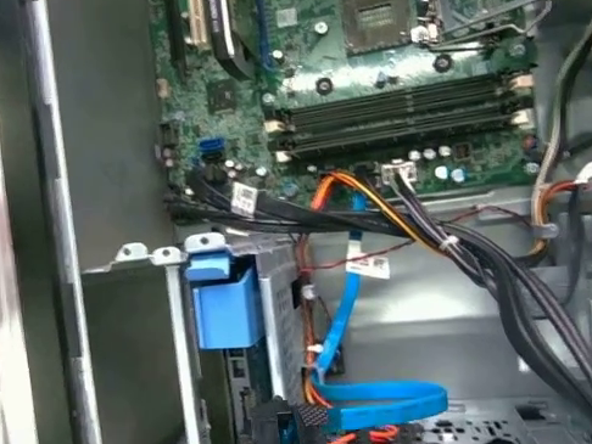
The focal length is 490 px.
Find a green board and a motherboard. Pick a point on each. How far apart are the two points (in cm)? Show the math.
Green board: pixel (205, 104), depth: about 34.3 cm
Motherboard: pixel (368, 58), depth: about 31.4 cm
Difference in the image plane: about 11.1 cm
Depth difference = 34.3 - 31.4 = 2.9 cm
Total distance = sqrt(difference in the image plane^2 + depth difference^2) = sqrt(11.1^2 + 2.9^2) = 11.5 cm
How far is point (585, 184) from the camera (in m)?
0.226
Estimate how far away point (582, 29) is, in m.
0.288
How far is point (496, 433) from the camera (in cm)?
28.9
